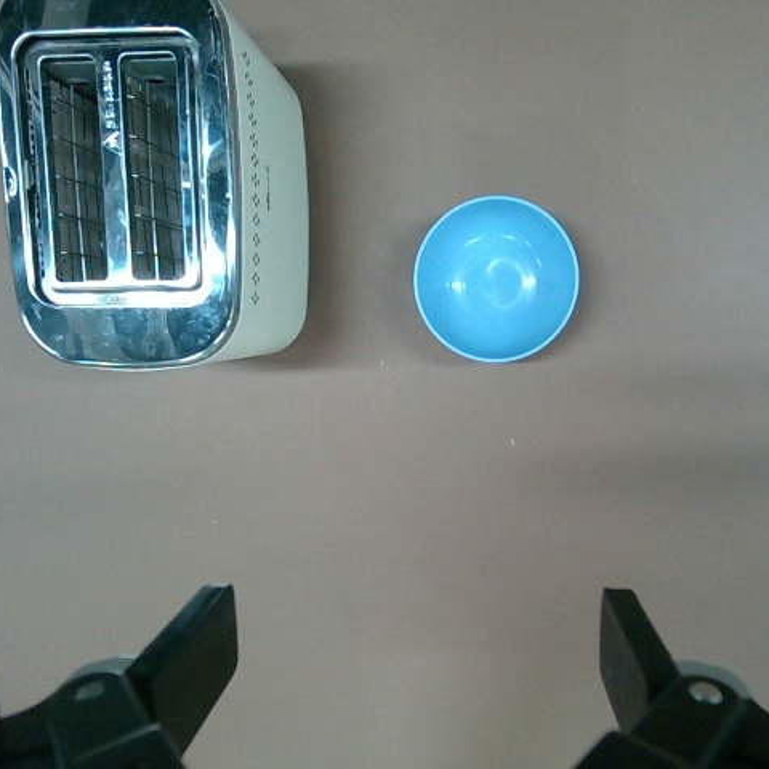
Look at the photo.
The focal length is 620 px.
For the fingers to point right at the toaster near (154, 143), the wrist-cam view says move up.
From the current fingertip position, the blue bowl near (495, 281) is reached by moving 1.7 inches to the right, 4.9 inches up and 15.5 inches forward.
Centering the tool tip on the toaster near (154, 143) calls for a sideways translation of 7.8 inches to the left.
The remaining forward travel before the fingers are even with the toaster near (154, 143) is 10.9 inches.
